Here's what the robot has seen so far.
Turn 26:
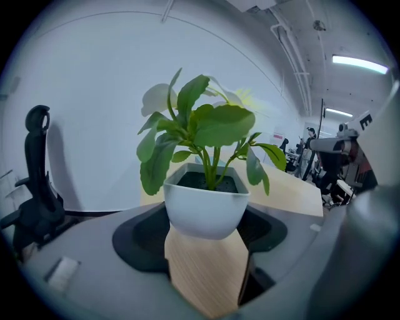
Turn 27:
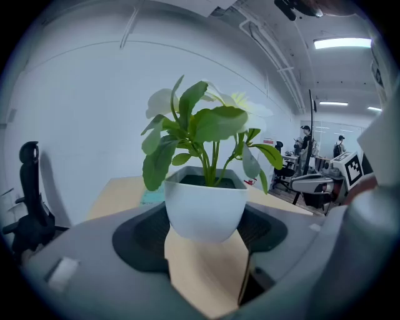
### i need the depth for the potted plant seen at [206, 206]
6.0 cm.

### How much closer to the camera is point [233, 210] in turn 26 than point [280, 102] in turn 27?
198.8 cm.

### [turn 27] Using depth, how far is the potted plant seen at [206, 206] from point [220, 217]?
1.5 cm.

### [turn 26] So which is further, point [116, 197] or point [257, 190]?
Point [116, 197].

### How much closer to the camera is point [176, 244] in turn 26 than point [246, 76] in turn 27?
104.8 cm.

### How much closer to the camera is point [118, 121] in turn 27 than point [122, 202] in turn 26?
13.5 cm.

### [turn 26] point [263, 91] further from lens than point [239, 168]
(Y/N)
Y.

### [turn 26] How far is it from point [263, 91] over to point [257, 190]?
169.4 cm.

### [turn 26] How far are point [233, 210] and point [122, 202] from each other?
110.7 cm.

